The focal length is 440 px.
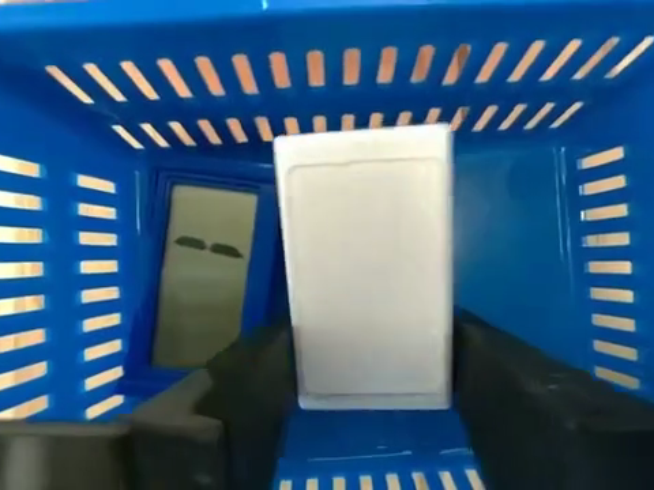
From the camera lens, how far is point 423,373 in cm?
10.0

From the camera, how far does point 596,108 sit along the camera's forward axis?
0.354ft

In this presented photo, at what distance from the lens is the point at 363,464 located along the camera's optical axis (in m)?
0.122

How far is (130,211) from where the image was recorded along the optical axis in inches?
4.83

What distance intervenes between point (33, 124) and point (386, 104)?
0.077m

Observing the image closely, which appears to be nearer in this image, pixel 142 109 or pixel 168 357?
pixel 142 109

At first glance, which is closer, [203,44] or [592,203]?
[203,44]

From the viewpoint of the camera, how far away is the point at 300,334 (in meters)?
0.101

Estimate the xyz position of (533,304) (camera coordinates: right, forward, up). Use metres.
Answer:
(0.060, 0.126, -0.017)

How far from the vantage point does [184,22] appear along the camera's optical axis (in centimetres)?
7.3

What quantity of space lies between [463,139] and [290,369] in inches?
3.10

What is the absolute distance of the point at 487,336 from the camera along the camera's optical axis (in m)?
0.087

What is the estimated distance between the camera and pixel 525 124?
0.117m

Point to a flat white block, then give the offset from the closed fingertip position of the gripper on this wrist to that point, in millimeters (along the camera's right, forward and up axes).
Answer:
(364, 266), offset (-3, -14, 16)

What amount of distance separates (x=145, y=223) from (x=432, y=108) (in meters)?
0.084

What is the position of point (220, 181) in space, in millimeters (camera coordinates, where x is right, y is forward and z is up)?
(-30, 125, 18)

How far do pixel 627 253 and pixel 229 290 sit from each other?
10.4 centimetres

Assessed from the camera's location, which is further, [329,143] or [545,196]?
[545,196]
